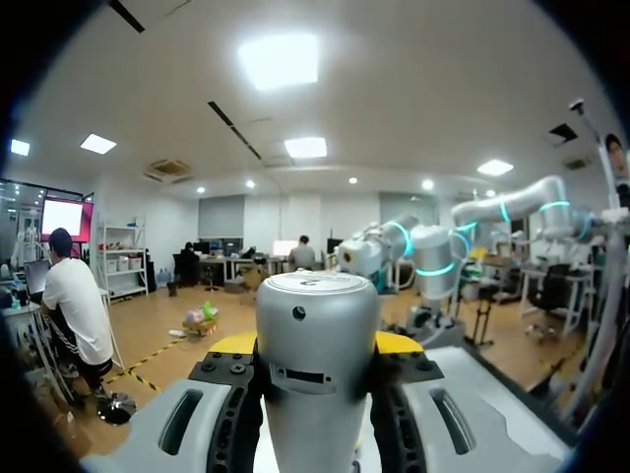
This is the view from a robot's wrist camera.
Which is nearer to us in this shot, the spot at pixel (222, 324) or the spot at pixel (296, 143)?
spot at pixel (222, 324)

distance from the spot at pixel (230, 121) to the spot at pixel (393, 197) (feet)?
13.2

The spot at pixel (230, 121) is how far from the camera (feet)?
7.0

